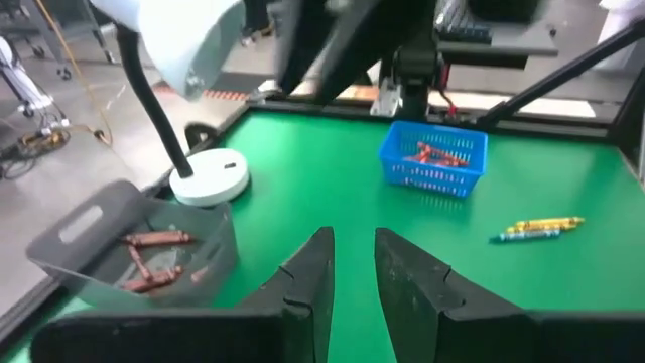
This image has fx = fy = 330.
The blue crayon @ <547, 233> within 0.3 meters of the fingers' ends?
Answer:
No
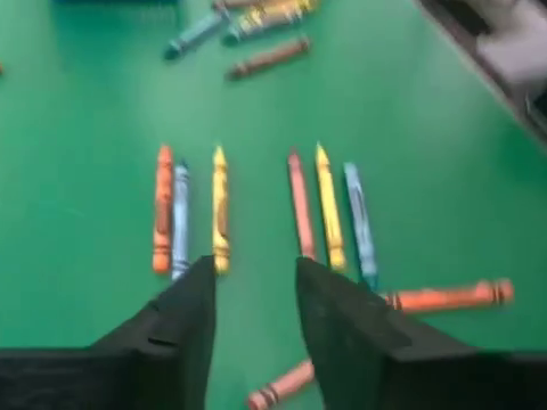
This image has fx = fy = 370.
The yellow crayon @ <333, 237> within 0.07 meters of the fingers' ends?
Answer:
No
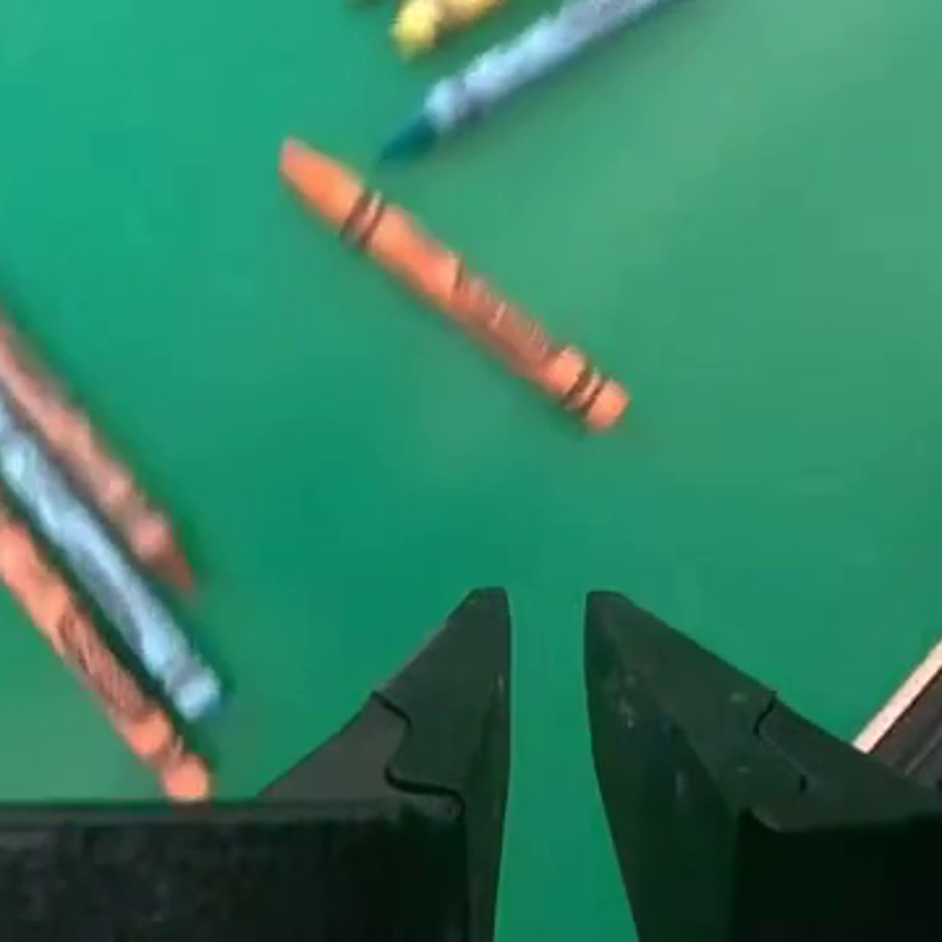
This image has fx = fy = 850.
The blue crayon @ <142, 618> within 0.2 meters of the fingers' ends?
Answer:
Yes
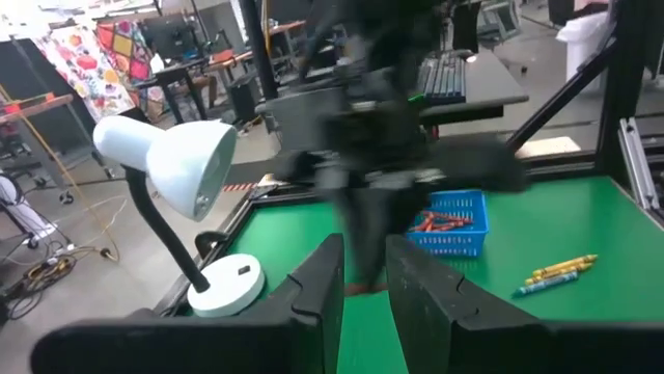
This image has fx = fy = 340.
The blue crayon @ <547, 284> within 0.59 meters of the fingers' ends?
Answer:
Yes
